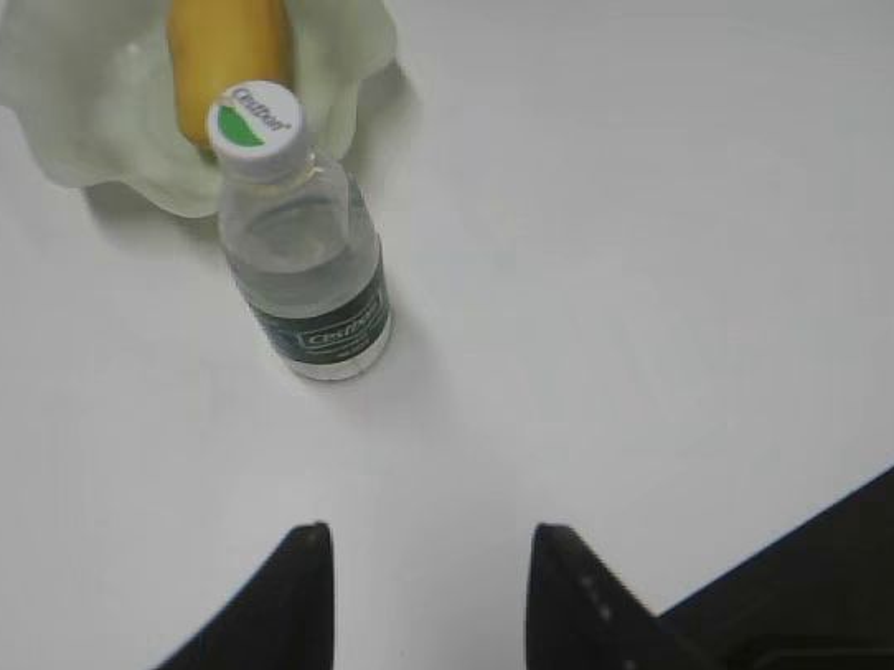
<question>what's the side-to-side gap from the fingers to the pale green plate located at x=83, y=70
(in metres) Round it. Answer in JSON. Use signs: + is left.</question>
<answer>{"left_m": 0.19}</answer>
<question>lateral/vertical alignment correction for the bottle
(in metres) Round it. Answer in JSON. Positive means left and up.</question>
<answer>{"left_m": 0.04, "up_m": 0.01}</answer>
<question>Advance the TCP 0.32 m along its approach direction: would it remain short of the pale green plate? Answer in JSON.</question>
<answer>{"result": true}</answer>
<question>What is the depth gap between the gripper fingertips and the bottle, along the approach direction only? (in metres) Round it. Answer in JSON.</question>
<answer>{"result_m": 0.19}</answer>
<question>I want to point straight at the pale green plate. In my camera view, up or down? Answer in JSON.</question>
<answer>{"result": "up"}</answer>
